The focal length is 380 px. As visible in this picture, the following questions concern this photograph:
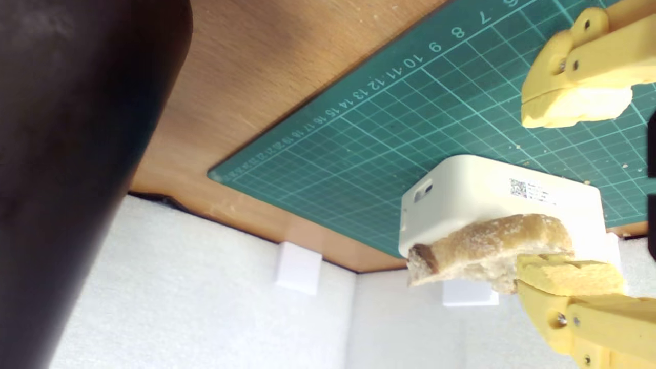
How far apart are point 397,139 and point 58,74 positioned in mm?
227

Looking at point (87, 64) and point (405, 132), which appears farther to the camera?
point (405, 132)

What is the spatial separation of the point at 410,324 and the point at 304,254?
18.5 centimetres

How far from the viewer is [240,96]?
281 millimetres

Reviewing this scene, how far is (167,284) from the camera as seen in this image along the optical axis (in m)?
0.48

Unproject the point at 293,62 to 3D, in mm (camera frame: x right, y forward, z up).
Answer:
(-14, 242, 83)

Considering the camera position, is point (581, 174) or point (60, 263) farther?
point (581, 174)

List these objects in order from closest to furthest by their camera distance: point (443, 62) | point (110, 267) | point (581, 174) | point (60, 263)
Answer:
point (60, 263) → point (443, 62) → point (581, 174) → point (110, 267)

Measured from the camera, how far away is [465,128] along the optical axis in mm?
269

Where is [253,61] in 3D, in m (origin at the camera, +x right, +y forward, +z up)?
(-0.041, 0.247, 0.085)

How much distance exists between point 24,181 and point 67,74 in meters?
0.03

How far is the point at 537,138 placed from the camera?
0.27 m

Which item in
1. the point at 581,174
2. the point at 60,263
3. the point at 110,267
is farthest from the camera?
the point at 110,267

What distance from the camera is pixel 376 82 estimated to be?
0.24m

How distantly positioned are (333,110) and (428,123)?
67 millimetres

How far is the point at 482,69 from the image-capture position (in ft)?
0.72

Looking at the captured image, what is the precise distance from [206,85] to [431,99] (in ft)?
0.52

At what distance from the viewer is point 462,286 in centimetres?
49.9

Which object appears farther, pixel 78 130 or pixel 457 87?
pixel 457 87

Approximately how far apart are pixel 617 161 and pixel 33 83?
337 mm

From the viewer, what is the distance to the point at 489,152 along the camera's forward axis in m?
0.29

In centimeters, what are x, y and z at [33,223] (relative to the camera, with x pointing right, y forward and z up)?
(-7.9, 10.7, -0.8)

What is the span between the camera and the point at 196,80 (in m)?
0.28
